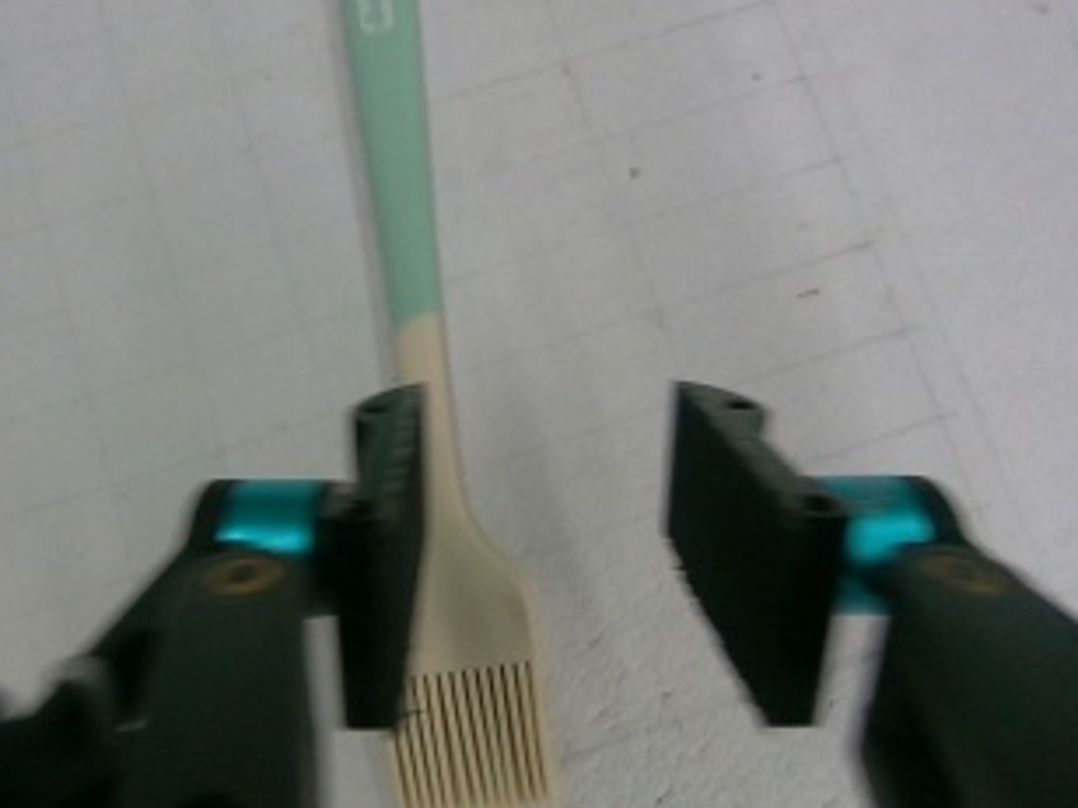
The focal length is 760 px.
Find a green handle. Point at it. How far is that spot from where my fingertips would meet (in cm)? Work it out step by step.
Where the fingertips would meet: pixel (533, 462), depth ≈ 11.2 cm
Green handle: pixel (393, 138), depth ≈ 16.4 cm
Ahead = object depth - fingertip depth = 16.4 - 11.2 = 5.2 cm
Right of the fingertips ≈ -2.6 cm
Down from the fingertips ≈ -6.7 cm
Total distance = √(ahead² + right² + down²) = √(5.2² + (-2.6)² + (-6.7)²) = 8.9 cm
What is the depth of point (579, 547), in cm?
15.4
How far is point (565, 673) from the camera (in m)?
0.151
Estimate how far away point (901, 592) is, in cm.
6.7
